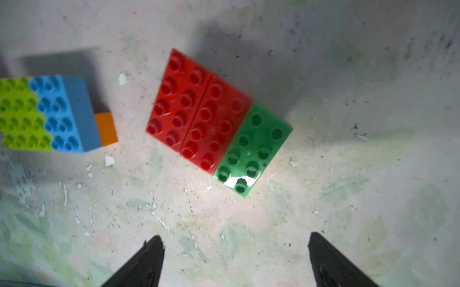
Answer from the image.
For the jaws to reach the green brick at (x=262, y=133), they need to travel 19 mm to the right, 48 mm up and 39 mm forward.
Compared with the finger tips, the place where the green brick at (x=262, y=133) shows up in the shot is higher.
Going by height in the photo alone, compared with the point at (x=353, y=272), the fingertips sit higher.
